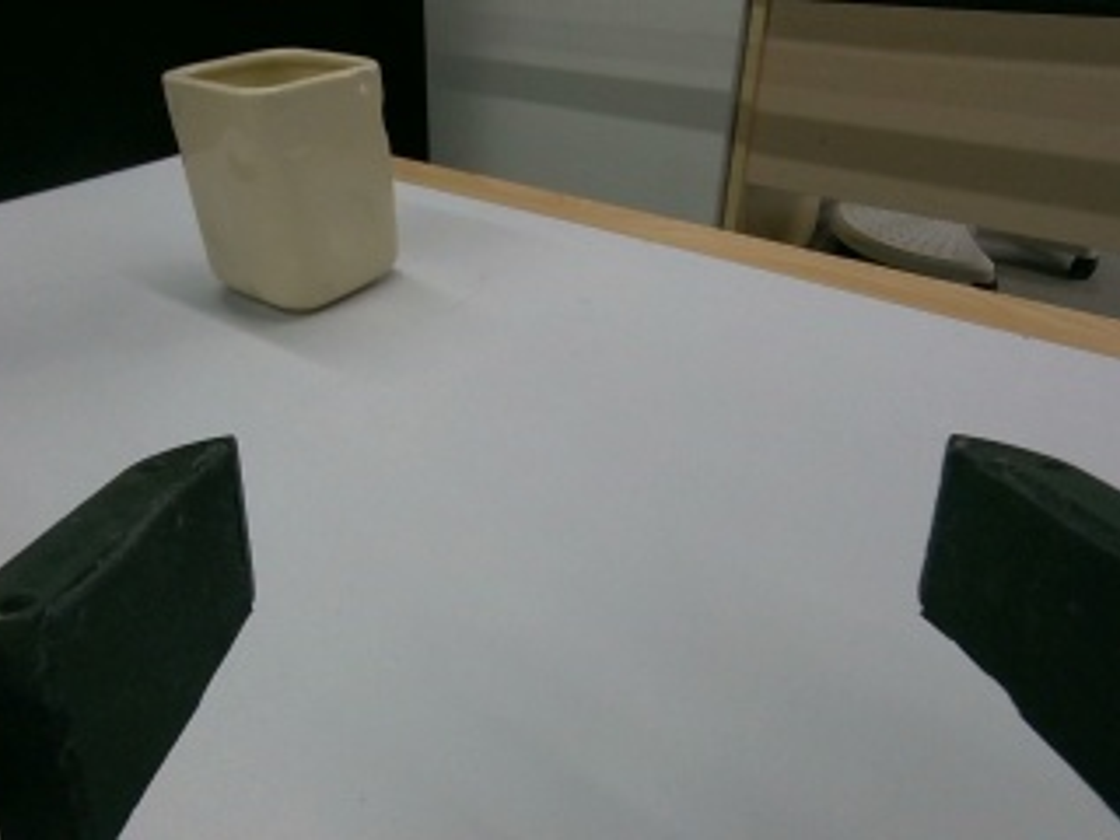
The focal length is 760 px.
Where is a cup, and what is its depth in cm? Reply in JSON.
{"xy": [278, 110], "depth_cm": 32.0}
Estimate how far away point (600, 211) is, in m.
0.555
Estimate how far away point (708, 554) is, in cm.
23.9
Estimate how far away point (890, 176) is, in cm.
132.6
